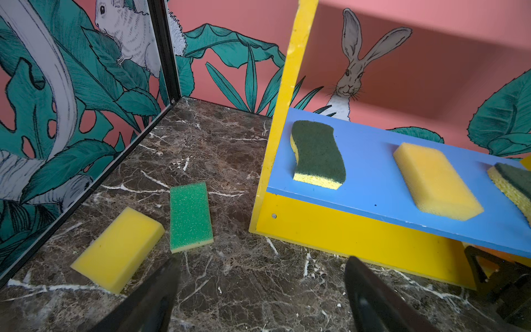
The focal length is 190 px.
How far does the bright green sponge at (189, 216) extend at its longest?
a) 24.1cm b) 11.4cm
b

